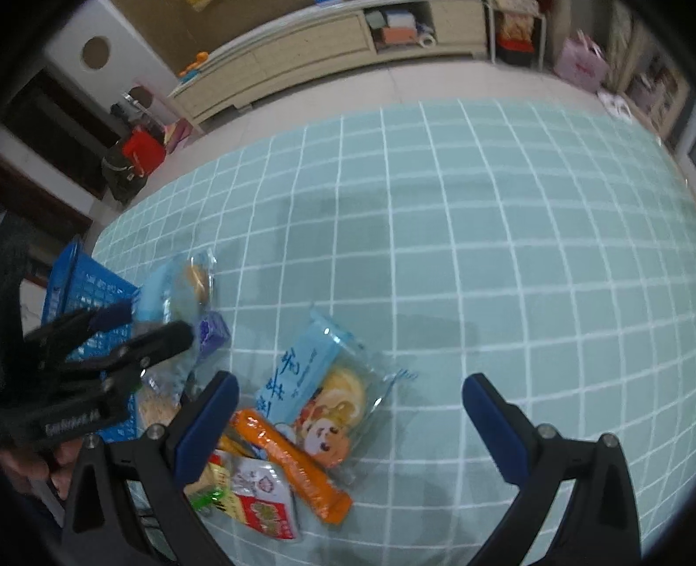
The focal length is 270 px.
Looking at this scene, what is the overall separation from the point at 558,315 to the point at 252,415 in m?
0.224

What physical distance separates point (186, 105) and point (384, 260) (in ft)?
5.437

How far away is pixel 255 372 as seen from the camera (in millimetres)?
197

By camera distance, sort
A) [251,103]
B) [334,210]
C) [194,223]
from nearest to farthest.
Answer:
[334,210] < [194,223] < [251,103]

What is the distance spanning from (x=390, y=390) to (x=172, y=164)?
1834 mm

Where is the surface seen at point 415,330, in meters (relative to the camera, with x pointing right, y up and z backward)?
(0.045, -0.032, -0.173)

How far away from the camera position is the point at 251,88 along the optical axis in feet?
3.598

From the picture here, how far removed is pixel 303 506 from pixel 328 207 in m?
0.247

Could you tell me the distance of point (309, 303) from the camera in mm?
203

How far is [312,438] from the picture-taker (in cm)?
13.6

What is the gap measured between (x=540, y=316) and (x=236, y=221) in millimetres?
285

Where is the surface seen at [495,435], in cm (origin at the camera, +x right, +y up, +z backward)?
(5.0, -5.1, -7.0)

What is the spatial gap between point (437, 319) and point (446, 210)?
0.086 meters

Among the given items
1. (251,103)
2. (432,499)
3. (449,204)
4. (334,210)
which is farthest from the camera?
(251,103)

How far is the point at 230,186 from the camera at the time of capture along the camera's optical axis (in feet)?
0.942

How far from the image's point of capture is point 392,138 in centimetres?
23.8

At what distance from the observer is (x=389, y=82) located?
956 millimetres

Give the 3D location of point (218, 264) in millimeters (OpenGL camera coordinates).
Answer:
(-130, 19, -249)

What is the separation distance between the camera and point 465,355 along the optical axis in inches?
6.23

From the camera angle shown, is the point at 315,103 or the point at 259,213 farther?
the point at 315,103

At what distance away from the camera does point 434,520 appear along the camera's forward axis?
0.397 feet

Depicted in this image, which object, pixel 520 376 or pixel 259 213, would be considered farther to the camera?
pixel 259 213

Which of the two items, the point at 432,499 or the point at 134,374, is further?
the point at 432,499
